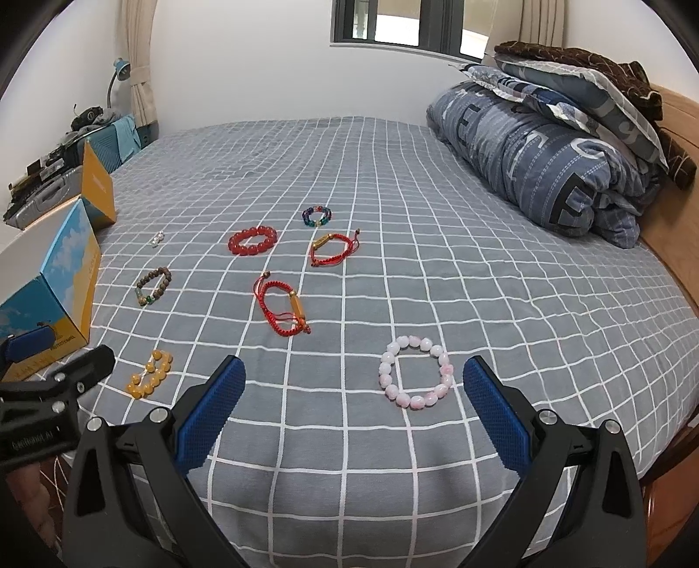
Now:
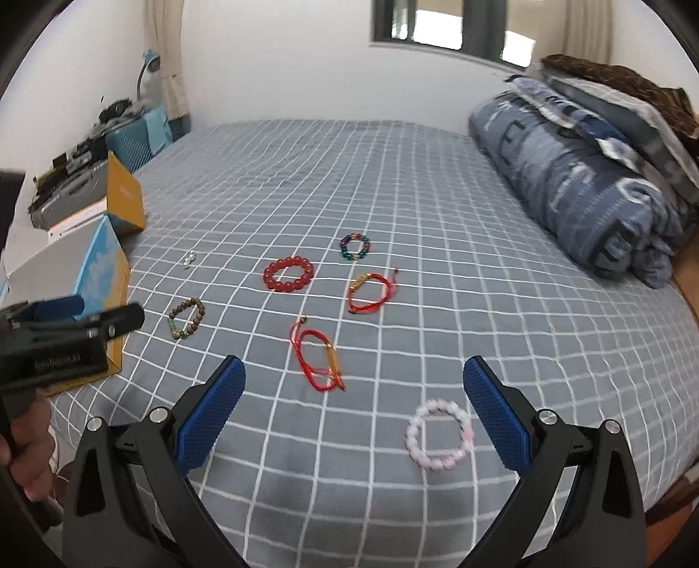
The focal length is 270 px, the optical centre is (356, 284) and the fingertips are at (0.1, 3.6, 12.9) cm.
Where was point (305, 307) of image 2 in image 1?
[268, 265]
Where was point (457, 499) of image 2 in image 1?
[447, 440]
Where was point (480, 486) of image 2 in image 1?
[471, 423]
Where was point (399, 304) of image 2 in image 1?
[362, 257]
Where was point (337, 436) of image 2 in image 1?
[304, 380]
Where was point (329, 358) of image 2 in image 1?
[293, 305]
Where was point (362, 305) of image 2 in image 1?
[324, 259]
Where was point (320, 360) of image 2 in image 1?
[284, 308]
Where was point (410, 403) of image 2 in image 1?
[379, 341]
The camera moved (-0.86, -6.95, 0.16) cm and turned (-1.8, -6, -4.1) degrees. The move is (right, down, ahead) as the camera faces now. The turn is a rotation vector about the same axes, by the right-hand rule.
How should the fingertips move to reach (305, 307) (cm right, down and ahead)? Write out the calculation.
Same point in image 1: (268, 265)
Lens distortion: small
With the camera's turn undone = (268, 265) rotated by (1.8, 6, 4.1) degrees = (300, 252)
Shift in y = 252 - 307 = -55 px
Pixels from centre = 252 - 284 = -32 px
Depth = (focal length * move down - pixels from centre * move ahead) / shift = (270 * (-6.95) - (-32) * 0.16) / (-55) = (-1876.5 - (-5.12)) / (-55) = -1871.38 / (-55) = 34.0 cm
Right of the camera: about -6.6 cm
Down from the camera: about 2.9 cm
From the fingertips = (right, down, depth) - fingertips = (-6.6, 2.9, 34.0) - (0.1, 3.6, 12.9) = (-6.7, -0.7, 21.1) cm
Between the fingers? no
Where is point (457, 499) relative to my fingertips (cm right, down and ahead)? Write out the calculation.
Same point in image 1: (447, 440)
Lens distortion: too large to triangulate
Estimated depth: about 16.7 cm
Right of the camera: about 8.8 cm
Down from the camera: about 18.7 cm
From the fingertips = (right, down, depth) - fingertips = (8.8, 18.7, 16.7) - (0.1, 3.6, 12.9) = (8.7, 15.1, 3.8) cm
Between the fingers? no
